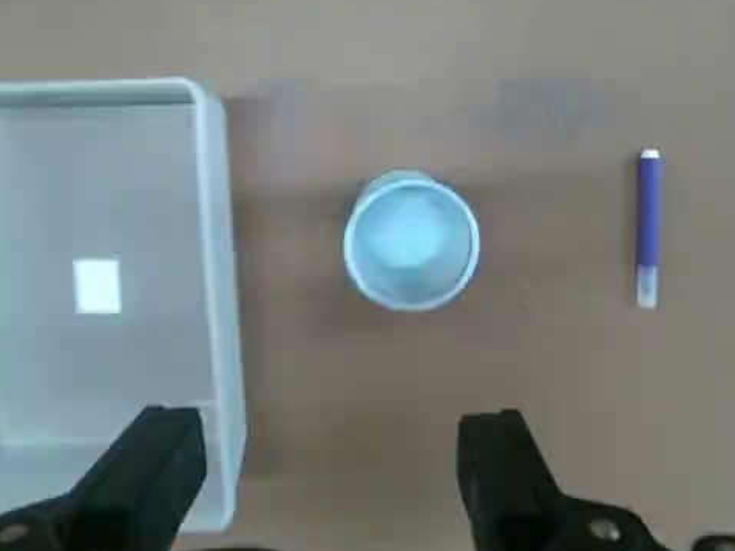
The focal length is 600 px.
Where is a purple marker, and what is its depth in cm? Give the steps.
Location: (647, 227)
Endpoints: (646, 307), (649, 149)
Size in the image = sqrt((649 - 646)^2 + (307 - 149)^2) = 158 px
Actual size ≈ 13.5 cm
Distance = focal length * actual size / size in the image = 600 * 13.5 / 158 = 51.3 cm
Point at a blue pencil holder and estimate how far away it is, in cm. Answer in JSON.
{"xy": [409, 243], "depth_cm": 49.2}
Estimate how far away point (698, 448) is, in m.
0.543
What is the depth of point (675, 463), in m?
0.545
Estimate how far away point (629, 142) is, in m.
0.486
